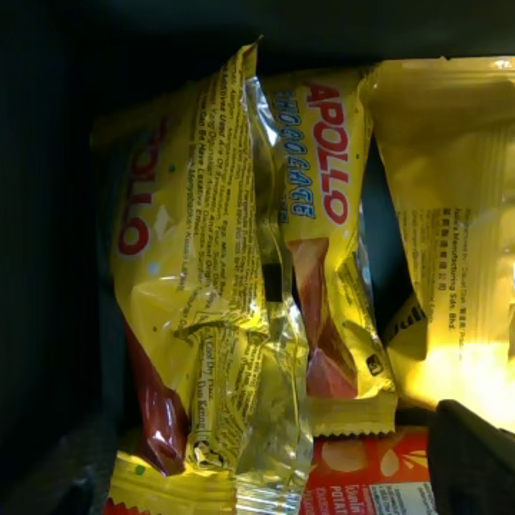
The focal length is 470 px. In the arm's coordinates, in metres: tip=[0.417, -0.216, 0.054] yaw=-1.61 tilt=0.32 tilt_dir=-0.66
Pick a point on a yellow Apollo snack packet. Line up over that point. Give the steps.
Yellow Apollo snack packet: at (314, 99)
Going straight down, the gripper lands at: (257, 402)
Error right in the image ≈ 0.018 m
Error up in the image ≈ 0.068 m
Image right, in the arm's axes = (cos(yaw), sin(yaw)) = (cos(-1.61), sin(-1.61)) = (-0.039, -0.999)
Image up, in the arm's axes = (-sin(yaw), cos(yaw)) = (0.999, -0.039)
Move = error right × image right + error up × image up = 0.018 × (-0.039, -0.999) + 0.068 × (0.999, -0.039) = (0.067, -0.021) m
Target = tip + move = (0.417, -0.216) + (0.067, -0.021) = (0.484, -0.237) m
Length of the move = √(0.067² + (-0.021)²) = 0.070 m
Already lined up (within 0.02 m)? 0.070 ≥ 0.02, so no
